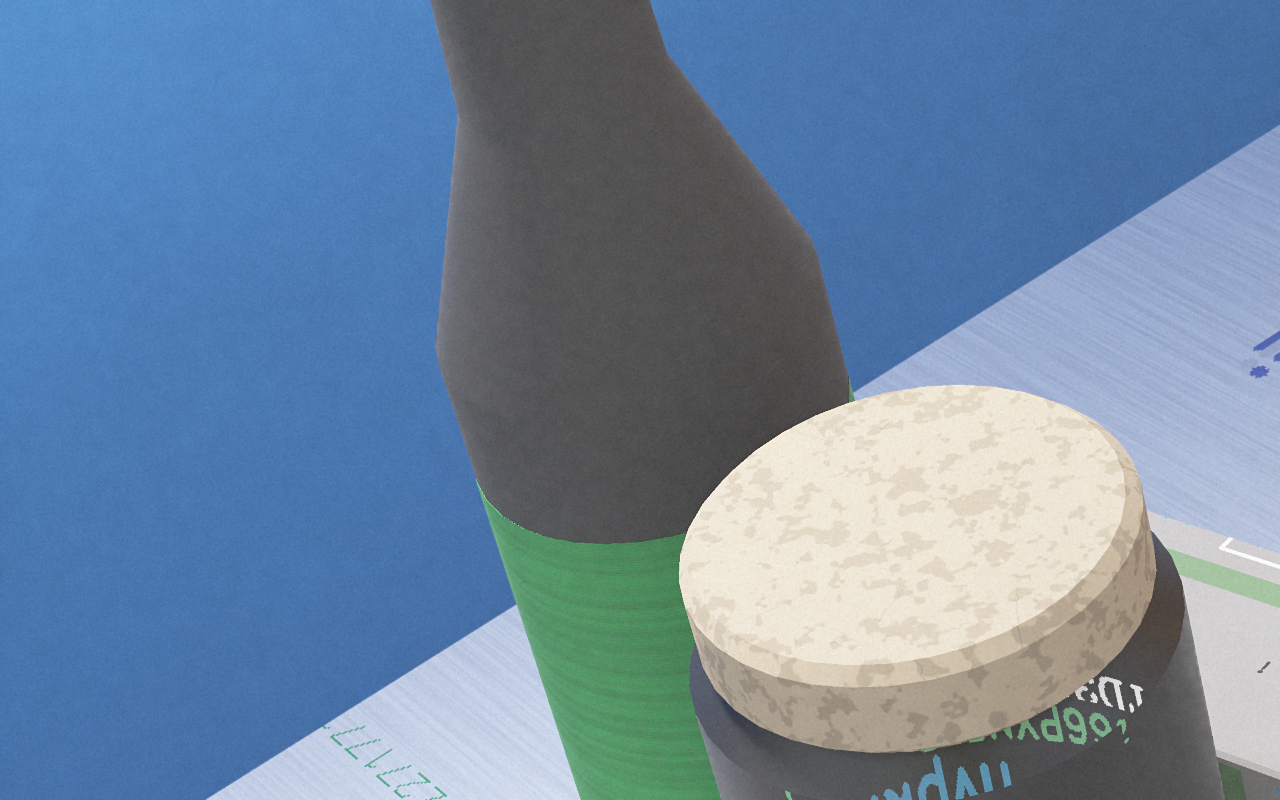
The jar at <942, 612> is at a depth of four hundred ninety-five millimetres.
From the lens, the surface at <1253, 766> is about six hundred twenty-seven millimetres away.
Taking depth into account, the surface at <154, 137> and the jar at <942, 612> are three hundred eighty-nine millimetres apart.
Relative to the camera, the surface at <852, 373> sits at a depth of nine hundred ninety-one millimetres.
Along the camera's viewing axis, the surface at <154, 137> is eight hundred forty-five millimetres out.
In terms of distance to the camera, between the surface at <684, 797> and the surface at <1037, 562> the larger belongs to the surface at <684, 797>.
